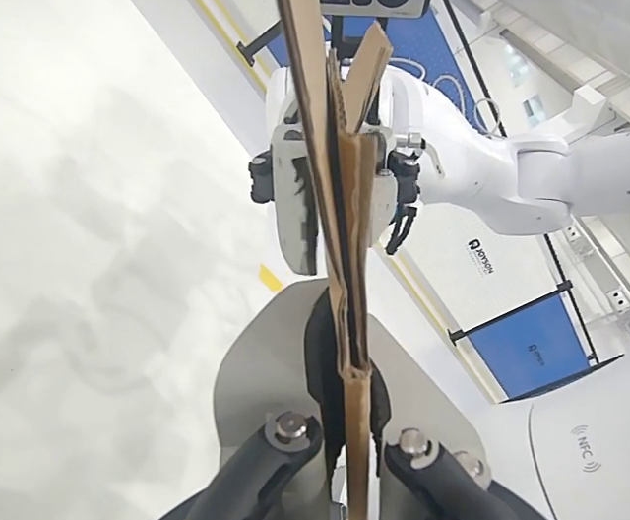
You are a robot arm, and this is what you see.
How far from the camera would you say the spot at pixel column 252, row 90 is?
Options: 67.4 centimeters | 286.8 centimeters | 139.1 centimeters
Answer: 286.8 centimeters
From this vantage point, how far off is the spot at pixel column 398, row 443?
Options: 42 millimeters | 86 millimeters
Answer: 86 millimeters
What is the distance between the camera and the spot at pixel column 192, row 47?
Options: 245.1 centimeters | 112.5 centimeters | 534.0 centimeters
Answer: 245.1 centimeters
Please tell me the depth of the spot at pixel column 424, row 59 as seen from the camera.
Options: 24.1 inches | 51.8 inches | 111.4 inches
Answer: 111.4 inches
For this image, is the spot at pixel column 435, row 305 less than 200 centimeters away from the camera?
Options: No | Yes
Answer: No
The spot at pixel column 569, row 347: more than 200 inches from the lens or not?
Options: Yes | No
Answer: No
